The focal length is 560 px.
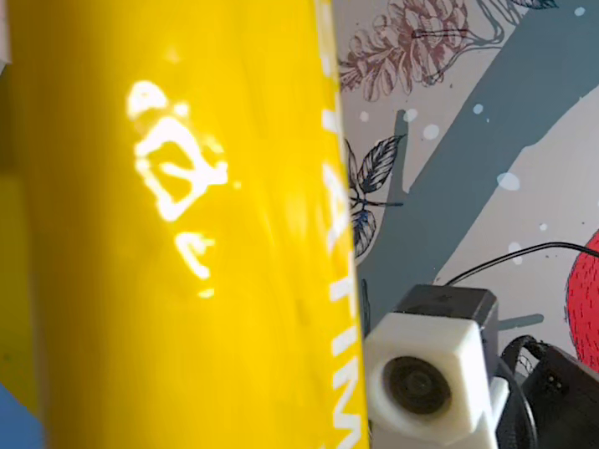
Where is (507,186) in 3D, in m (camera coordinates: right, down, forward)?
(0.235, -0.036, 0.674)

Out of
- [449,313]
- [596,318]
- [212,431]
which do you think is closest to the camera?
[212,431]

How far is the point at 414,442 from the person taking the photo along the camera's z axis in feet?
0.595

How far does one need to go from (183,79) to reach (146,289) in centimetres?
2.3

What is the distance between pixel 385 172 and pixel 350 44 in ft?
0.506

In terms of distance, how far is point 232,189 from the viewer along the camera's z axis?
0.234ft

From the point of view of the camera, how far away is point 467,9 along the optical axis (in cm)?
69.9

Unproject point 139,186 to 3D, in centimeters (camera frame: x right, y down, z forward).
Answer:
(-1.8, -0.4, 6.3)

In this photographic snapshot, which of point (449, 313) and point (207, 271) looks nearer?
point (207, 271)

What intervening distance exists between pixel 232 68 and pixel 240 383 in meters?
0.037

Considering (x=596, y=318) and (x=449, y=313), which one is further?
(x=596, y=318)

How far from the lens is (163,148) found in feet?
0.213

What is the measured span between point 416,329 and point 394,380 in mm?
17

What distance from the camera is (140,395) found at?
0.206 ft

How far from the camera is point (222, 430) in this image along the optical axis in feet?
0.223

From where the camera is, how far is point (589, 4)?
2.173ft

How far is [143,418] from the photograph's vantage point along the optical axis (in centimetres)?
6.3

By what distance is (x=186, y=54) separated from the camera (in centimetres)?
6.7

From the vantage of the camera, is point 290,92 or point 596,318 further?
point 596,318

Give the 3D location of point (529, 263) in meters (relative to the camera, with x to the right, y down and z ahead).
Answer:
(0.260, 0.046, 0.663)

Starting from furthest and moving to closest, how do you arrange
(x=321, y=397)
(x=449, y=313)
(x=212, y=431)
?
(x=449, y=313)
(x=321, y=397)
(x=212, y=431)

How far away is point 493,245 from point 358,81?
0.247 m

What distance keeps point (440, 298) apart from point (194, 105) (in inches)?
5.33
